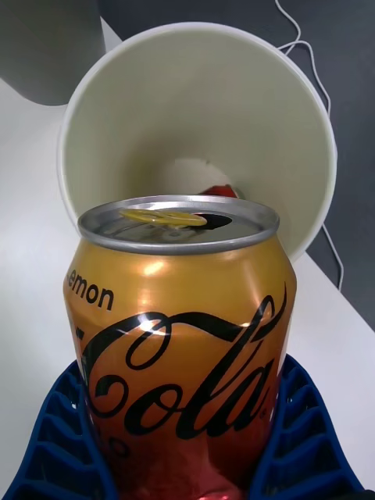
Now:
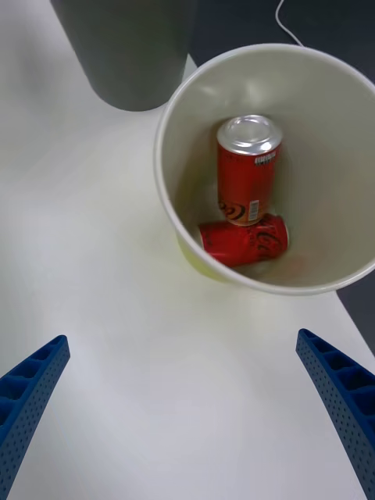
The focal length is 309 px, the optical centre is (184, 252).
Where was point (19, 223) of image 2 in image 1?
out of view
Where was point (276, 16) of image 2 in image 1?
out of view
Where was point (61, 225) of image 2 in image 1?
[18, 251]
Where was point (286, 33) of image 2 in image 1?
out of view
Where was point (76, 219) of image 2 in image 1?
[31, 241]
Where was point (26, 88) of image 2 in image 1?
out of view
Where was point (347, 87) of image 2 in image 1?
[243, 66]
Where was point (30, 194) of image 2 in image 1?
out of view
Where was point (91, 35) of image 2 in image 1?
out of view
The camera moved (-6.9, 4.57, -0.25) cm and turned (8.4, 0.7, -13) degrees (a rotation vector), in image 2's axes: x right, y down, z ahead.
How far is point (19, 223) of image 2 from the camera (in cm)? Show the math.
Match in image 1: out of view, so can't triangulate
Estimated depth ≈ 43.1 cm
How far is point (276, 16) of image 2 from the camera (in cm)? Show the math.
Match in image 1: out of view, so can't triangulate
Estimated depth ≈ 56.5 cm
